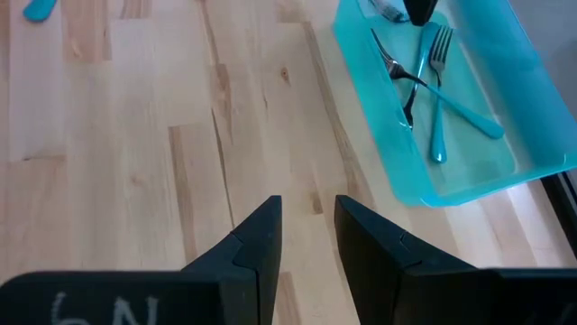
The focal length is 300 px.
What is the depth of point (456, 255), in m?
0.297
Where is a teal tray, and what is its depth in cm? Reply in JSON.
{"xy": [496, 77], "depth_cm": 35.6}
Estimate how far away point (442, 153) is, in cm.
32.1
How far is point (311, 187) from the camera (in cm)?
29.1
